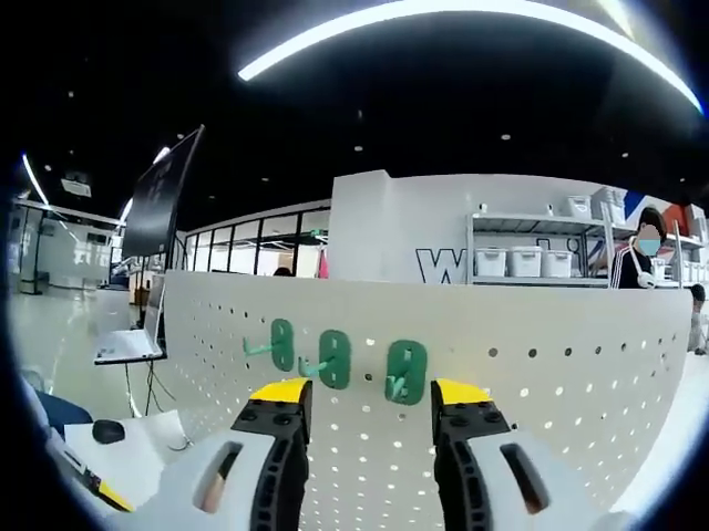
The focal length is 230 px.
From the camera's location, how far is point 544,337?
0.10m

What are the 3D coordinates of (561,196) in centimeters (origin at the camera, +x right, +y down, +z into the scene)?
(227.8, -89.0, 194.7)

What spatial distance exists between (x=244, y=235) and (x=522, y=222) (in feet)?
16.07

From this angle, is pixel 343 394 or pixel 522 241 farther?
pixel 522 241

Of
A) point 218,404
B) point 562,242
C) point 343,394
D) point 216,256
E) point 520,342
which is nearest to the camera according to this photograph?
point 520,342

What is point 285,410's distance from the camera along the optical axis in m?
0.07

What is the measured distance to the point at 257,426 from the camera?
0.201 feet

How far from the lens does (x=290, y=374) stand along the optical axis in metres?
0.17

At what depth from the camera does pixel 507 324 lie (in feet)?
0.38

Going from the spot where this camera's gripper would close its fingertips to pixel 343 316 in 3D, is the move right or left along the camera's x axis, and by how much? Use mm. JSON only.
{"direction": "left", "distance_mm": 27}

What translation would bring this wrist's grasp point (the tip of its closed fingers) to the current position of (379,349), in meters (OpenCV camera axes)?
(-0.003, -0.005, 0.018)

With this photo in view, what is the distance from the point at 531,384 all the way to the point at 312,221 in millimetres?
3959

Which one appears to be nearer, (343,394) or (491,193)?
(343,394)

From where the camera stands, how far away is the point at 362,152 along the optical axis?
2580mm

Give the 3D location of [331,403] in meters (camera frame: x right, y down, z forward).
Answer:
(-0.027, 0.100, 0.156)

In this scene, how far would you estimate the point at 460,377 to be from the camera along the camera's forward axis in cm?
12.4

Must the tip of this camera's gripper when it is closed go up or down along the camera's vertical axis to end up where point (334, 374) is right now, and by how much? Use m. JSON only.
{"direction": "down", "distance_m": 0.019}

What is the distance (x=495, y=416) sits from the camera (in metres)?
0.07

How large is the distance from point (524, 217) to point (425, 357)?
2216 mm

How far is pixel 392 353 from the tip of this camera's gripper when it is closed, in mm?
15

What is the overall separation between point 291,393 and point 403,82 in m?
2.27

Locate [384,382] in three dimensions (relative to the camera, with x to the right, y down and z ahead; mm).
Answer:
(12, 73, 142)

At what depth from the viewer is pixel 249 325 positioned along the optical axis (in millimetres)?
196

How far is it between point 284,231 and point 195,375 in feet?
13.56

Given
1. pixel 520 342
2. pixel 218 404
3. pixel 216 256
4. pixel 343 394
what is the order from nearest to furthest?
pixel 520 342 → pixel 343 394 → pixel 218 404 → pixel 216 256

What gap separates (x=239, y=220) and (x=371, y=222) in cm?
350.4

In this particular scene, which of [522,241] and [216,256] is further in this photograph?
[216,256]
